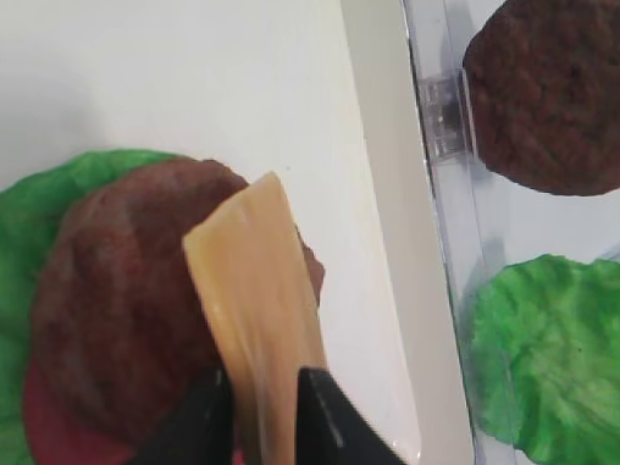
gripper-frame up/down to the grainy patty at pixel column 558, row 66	up 5.2 cm
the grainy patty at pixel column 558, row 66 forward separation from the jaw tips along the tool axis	14.5 cm
